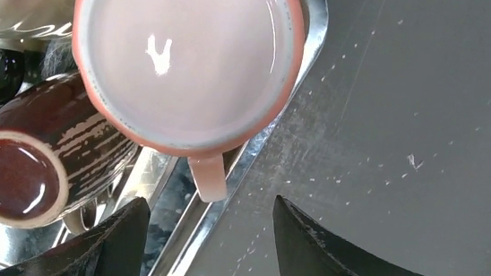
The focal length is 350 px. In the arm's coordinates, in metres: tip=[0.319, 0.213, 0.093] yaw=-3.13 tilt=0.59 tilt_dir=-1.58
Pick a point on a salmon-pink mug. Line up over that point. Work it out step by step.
Salmon-pink mug: pixel (188, 29)
Spot straight below the gripper: (210, 191)
Offset right in the picture ≈ -0.007 m
Offset up in the picture ≈ 0.069 m
Picture right, in the arm's axes = (cos(yaw), sin(yaw)) = (cos(-3.13), sin(-3.13)) = (-1.000, -0.012)
Picture up, in the arm's axes = (-sin(yaw), cos(yaw)) = (0.012, -1.000)
Move = offset right · picture right + offset up · picture up = -0.007 · (-1.000, -0.012) + 0.069 · (0.012, -1.000) = (0.008, -0.069) m
New position = tip + move = (0.319, 0.213) + (0.008, -0.069) = (0.327, 0.144) m
Length of the move = √(0.008² + (-0.069)²) = 0.069 m
Already lined up (within 0.02 m)? 0.069 ≥ 0.02, so no
